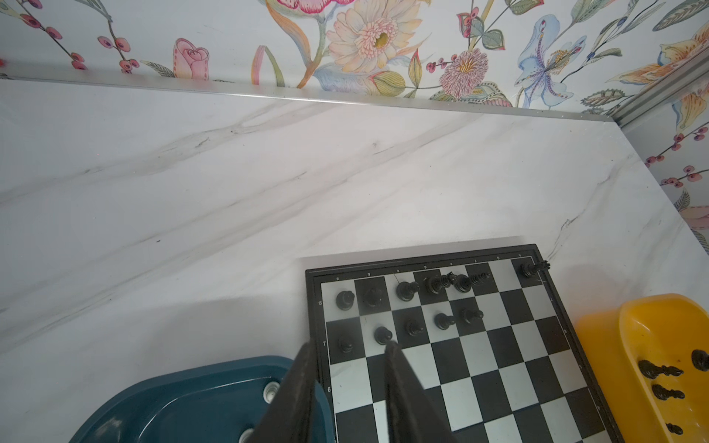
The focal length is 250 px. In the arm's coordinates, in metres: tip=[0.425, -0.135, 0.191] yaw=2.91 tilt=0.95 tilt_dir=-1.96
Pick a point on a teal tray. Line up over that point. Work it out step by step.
Teal tray: pixel (184, 399)
Where the gripper would land: (310, 354)
Gap right in the image ≈ -0.107 m
Gap up in the image ≈ -0.030 m
Image right, in the arm's axes = (cos(yaw), sin(yaw)) = (cos(2.91), sin(2.91)) = (-0.973, 0.230)
Image up, in the arm's axes = (-sin(yaw), cos(yaw)) = (-0.230, -0.973)
Move = gap right * image right + gap up * image up = -0.107 * (-0.973, 0.230) + (-0.030) * (-0.230, -0.973) = (0.111, 0.005) m
New position = tip + move = (0.425, -0.135) + (0.111, 0.005) = (0.536, -0.130) m
Distance to move = sqrt(0.111^2 + 0.005^2) = 0.111 m
Lined up before moving (within 0.02 m)? 0.111 >= 0.02, so no
